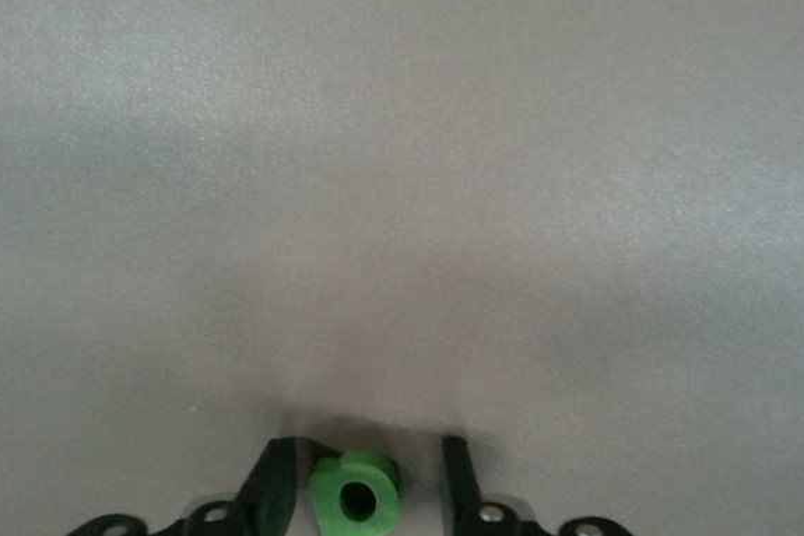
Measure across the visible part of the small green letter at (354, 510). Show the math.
Physical span: about 2.3 cm
Endpoints: (318, 520), (398, 499)
Apparent span = sqrt((398 - 318)^2 + (520 - 499)^2) = 83 px
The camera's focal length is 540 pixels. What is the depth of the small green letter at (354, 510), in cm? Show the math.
Distance = focal length * physical span / apparent span = 540 * 2.3 / 83 = 15.0 cm
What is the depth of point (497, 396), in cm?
15.0
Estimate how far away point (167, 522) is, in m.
0.163
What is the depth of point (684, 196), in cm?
13.9
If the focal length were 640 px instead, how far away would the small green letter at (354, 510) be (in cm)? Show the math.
Distance = focal length * physical span / apparent span = 640 * 2.3 / 83 = 17.7 cm
